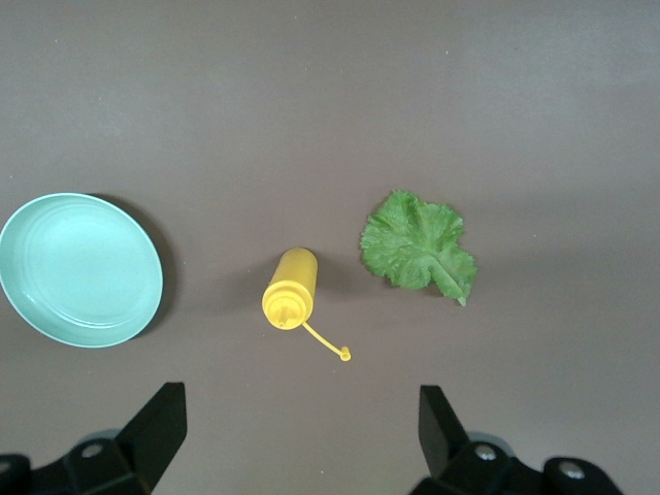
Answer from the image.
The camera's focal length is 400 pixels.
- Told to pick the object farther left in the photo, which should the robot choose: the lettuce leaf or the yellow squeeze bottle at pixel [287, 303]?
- The yellow squeeze bottle.
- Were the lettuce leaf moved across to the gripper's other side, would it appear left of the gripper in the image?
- Yes.
